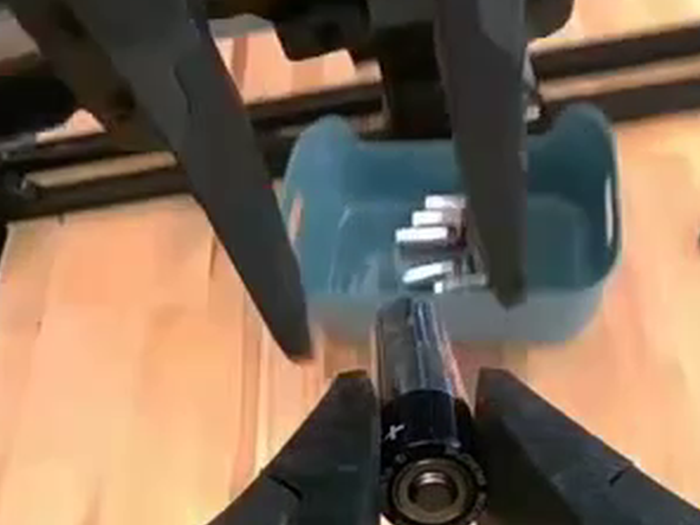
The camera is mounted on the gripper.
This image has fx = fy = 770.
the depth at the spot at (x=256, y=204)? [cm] 11.9 centimeters
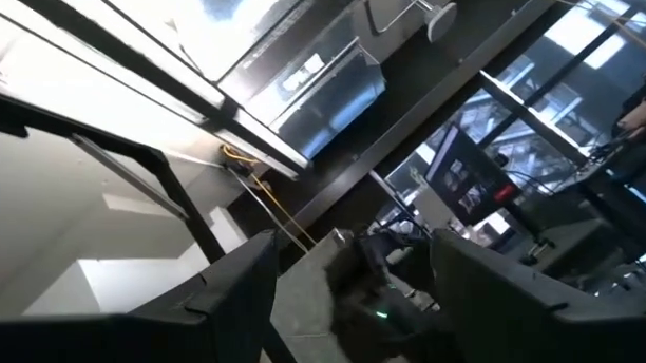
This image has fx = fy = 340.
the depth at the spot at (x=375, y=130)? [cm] 353.9 centimeters
